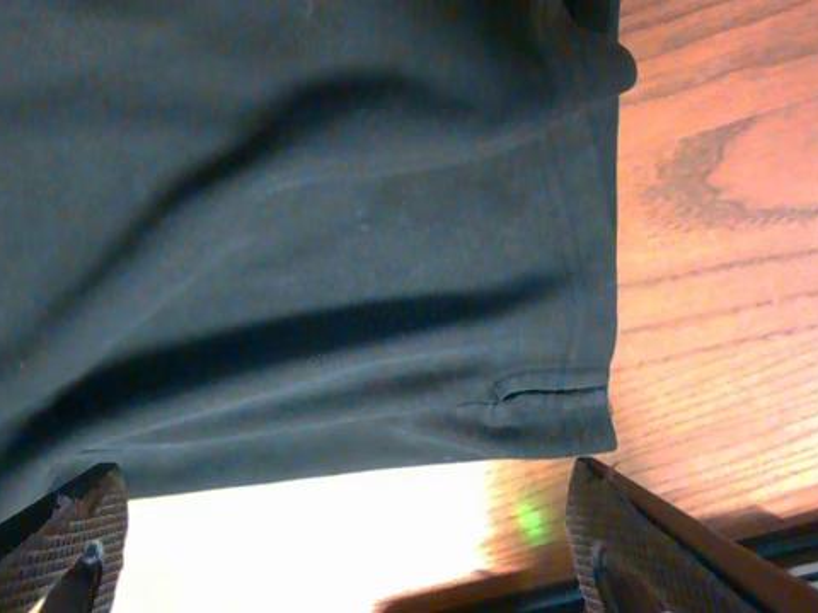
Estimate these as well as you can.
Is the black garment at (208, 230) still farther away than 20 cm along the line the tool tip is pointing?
no
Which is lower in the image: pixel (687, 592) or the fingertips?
pixel (687, 592)
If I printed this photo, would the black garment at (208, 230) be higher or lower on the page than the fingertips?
higher
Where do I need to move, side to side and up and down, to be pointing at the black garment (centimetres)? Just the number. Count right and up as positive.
-4.9, 1.2
